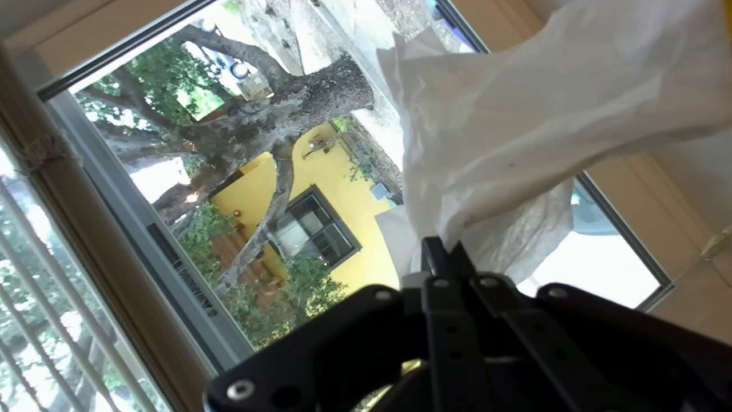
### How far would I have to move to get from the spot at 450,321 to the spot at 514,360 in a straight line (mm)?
It comes to 16 millimetres.

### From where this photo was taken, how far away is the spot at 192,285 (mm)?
Close to 378 millimetres.

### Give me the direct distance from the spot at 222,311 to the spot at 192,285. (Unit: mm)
About 35 millimetres, straight-line.

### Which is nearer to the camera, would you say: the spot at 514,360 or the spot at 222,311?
The spot at 514,360 is nearer the lens.

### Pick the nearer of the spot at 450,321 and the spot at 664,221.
the spot at 450,321

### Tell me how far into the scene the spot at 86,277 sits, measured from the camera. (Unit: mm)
Close to 310 millimetres.

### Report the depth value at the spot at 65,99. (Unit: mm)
It's roughly 382 millimetres from the lens.

